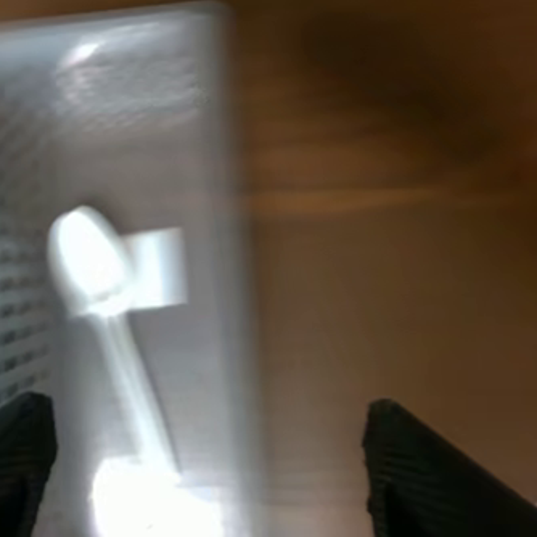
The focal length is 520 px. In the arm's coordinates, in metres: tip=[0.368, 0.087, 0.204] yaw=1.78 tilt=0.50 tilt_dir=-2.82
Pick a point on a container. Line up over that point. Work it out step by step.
Container: pixel (2, 200)
Where the gripper would land: (230, 328)
Gap right in the image ≈ -0.119 m
Gap up in the image ≈ 0.069 m
Image right, in the arm's axes = (cos(yaw), sin(yaw)) = (cos(1.78), sin(1.78)) = (-0.208, 0.978)
Image up, in the arm's axes = (-sin(yaw), cos(yaw)) = (-0.978, -0.208)
Move = gap right × image right + gap up × image up = -0.119 × (-0.208, 0.978) + 0.069 × (-0.978, -0.208) = (-0.043, -0.131) m
New position = tip + move = (0.368, 0.087) + (-0.043, -0.131) = (0.325, -0.044) m
Distance to move = √((-0.043)² + (-0.131)²) = 0.138 m
Already lined up (within 0.02 m)? 0.138 ≥ 0.02, so no
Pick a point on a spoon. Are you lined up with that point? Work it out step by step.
Spoon: pixel (98, 280)
Where the gripper would land: (230, 328)
Gap right in the image ≈ -0.075 m
Gap up in the image ≈ 0.027 m
Image right, in the arm's axes = (cos(yaw), sin(yaw)) = (cos(1.78), sin(1.78)) = (-0.208, 0.978)
Image up, in the arm's axes = (-sin(yaw), cos(yaw)) = (-0.978, -0.208)
Move = gap right × image right + gap up × image up = -0.075 × (-0.208, 0.978) + 0.027 × (-0.978, -0.208) = (-0.011, -0.079) m
New position = tip + move = (0.368, 0.087) + (-0.011, -0.079) = (0.357, 0.008) m
Distance to move = √((-0.011)² + (-0.079)²) = 0.080 m
Lined up (within 0.02 m)? 0.080 ≥ 0.02, so no
